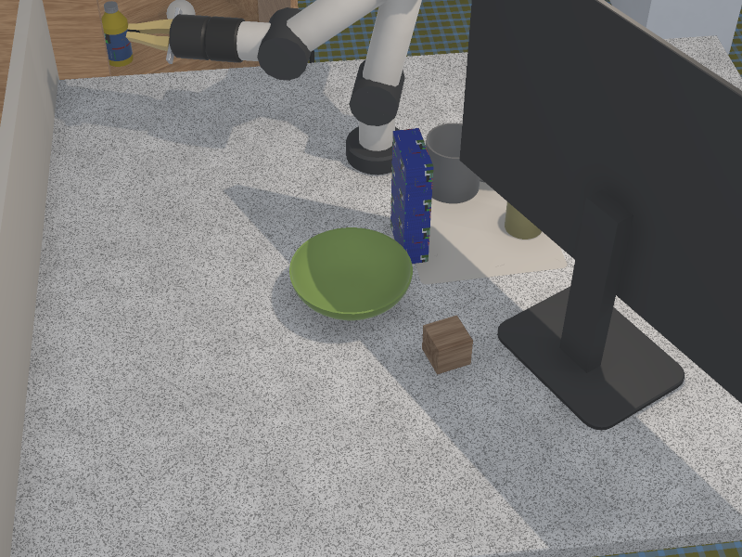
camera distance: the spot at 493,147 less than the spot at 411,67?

Yes.

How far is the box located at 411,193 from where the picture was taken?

1.64 metres, roughly.

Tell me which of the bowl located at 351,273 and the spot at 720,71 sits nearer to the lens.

I'd say the bowl located at 351,273.

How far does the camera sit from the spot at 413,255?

1.72 metres, roughly.

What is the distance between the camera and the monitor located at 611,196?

Around 1.42 metres.

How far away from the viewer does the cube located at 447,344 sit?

The depth is 1.56 metres.

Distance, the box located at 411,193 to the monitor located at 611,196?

About 0.32 metres apart.

